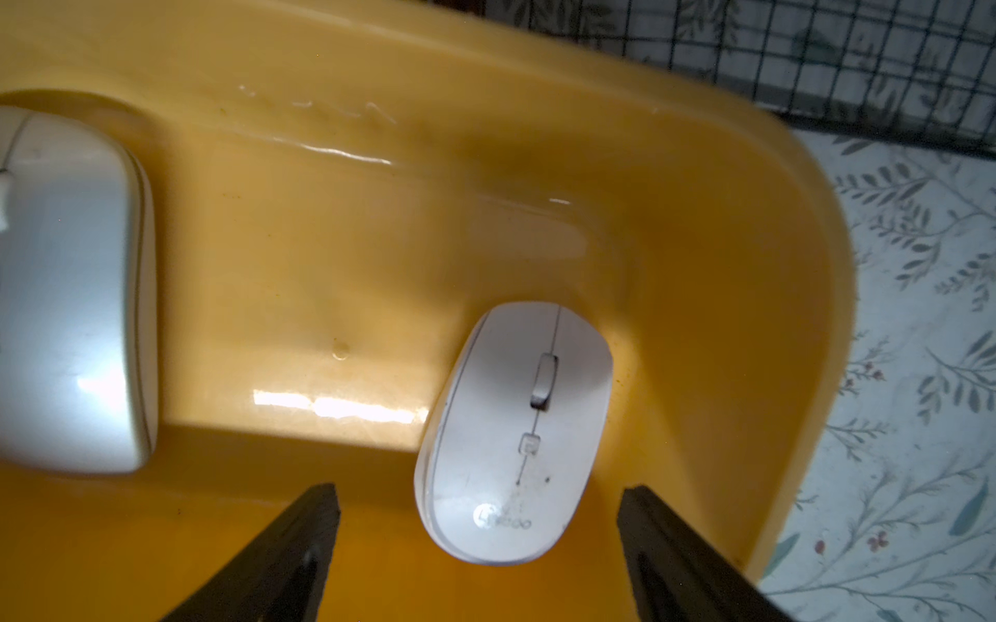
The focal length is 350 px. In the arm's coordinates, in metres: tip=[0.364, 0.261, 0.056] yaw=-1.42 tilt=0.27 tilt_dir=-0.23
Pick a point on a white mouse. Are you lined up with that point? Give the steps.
White mouse: pixel (517, 430)
Spot straight below the gripper: (478, 443)
Offset right in the picture ≈ 0.015 m
Offset up in the picture ≈ 0.003 m
Picture right, in the arm's axes = (cos(yaw), sin(yaw)) = (cos(-1.42), sin(-1.42)) = (0.150, -0.989)
Picture up, in the arm's axes = (-sin(yaw), cos(yaw)) = (0.989, 0.150)
Move = offset right × picture right + offset up × picture up = 0.015 × (0.150, -0.989) + 0.003 × (0.989, 0.150) = (0.005, -0.014) m
Goal = tip + move = (0.364, 0.261) + (0.005, -0.014) = (0.369, 0.247) m
Distance to move = √(0.005² + (-0.014)²) = 0.015 m
Lined up (within 0.02 m)? 0.015 < 0.02, so yes
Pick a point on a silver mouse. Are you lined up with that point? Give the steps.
Silver mouse: pixel (70, 296)
Spot straight below the gripper: (478, 443)
Offset right in the picture ≈ -0.112 m
Offset up in the picture ≈ 0.050 m
Picture right, in the arm's axes = (cos(yaw), sin(yaw)) = (cos(-1.42), sin(-1.42)) = (0.150, -0.989)
Picture up, in the arm's axes = (-sin(yaw), cos(yaw)) = (0.989, 0.150)
Move = offset right × picture right + offset up × picture up = -0.112 × (0.150, -0.989) + 0.050 × (0.989, 0.150) = (0.033, 0.118) m
Goal = tip + move = (0.364, 0.261) + (0.033, 0.118) = (0.397, 0.379) m
Distance to move = √(0.033² + 0.118²) = 0.123 m
Lined up (within 0.02 m)? 0.123 ≥ 0.02, so no
